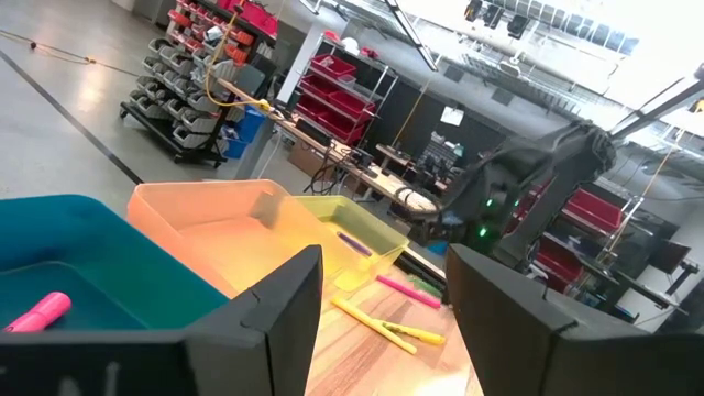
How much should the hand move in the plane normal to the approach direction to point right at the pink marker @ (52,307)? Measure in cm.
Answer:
left by 23.1 and down by 10.5
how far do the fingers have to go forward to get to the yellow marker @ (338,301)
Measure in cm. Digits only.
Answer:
33.1
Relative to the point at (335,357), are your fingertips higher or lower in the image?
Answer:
higher
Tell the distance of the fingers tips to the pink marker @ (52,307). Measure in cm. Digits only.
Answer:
27.9
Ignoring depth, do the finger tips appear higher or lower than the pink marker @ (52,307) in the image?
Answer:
higher
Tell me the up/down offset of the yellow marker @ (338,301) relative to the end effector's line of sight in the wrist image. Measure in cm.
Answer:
down by 25.2
